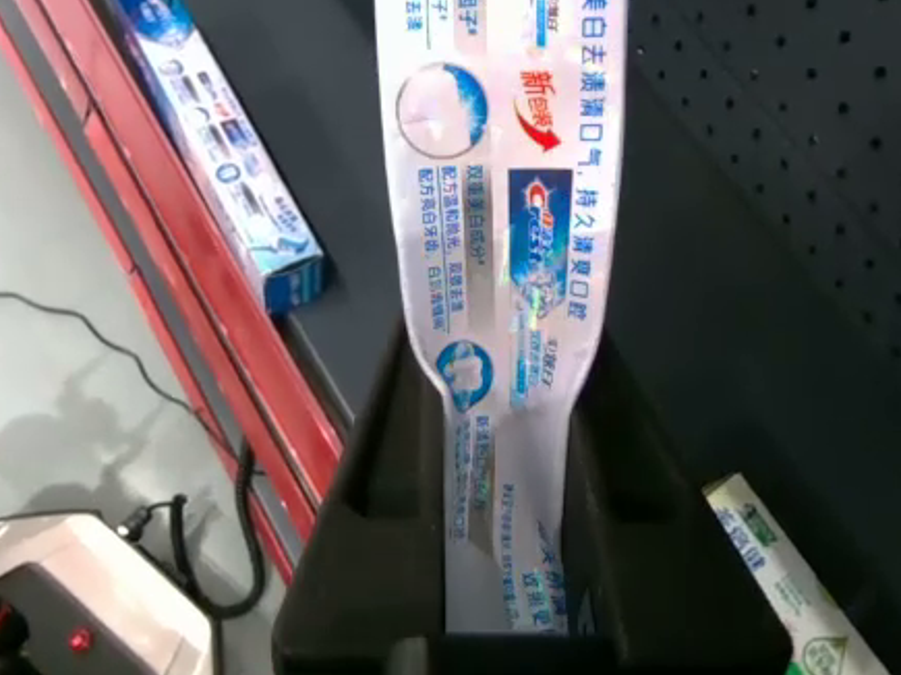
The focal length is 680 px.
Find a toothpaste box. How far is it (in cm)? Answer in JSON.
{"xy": [259, 218], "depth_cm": 32.1}
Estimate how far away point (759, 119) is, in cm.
40.6
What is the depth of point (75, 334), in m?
1.272
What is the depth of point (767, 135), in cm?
40.6
